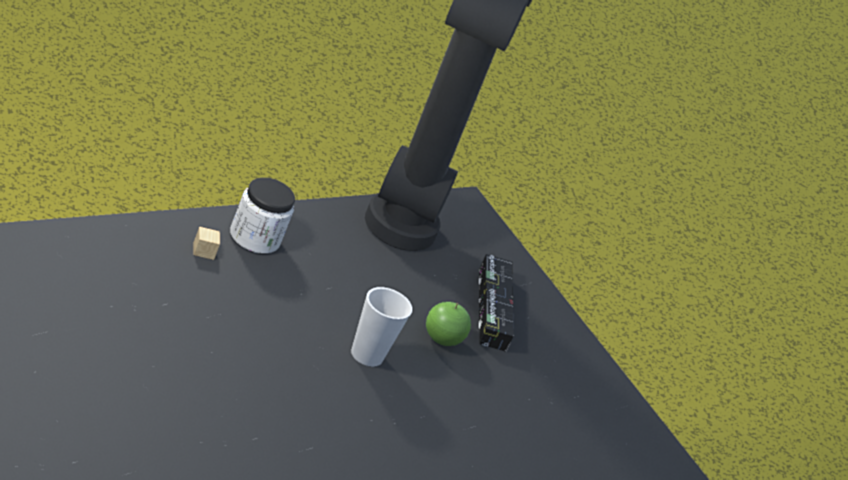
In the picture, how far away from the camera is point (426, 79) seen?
7.373 m

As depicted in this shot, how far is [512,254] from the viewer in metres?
5.173

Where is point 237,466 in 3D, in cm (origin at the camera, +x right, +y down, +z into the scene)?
(-27.2, 33.0, 449.4)

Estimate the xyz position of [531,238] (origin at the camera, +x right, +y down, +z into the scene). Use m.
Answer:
(0.244, -0.003, 6.985)

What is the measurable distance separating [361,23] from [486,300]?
2.586 metres

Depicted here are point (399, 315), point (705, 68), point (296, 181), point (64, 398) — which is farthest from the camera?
point (705, 68)

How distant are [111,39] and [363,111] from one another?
1.994ft

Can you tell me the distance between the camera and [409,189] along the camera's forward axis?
5024 mm

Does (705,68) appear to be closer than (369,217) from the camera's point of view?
No

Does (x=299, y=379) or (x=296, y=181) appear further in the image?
(x=296, y=181)

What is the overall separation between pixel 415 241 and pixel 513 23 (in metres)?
0.503

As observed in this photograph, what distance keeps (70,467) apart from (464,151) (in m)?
2.922

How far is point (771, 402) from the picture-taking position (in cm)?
679.4

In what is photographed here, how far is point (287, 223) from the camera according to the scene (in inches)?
193.52

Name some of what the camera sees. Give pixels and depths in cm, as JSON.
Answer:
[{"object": "jar", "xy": [263, 215], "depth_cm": 487.8}, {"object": "cube", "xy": [206, 243], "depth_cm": 485.3}]

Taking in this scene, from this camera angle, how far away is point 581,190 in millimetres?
7217

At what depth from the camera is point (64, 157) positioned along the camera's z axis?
6.618 meters

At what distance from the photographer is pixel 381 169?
22.964 ft
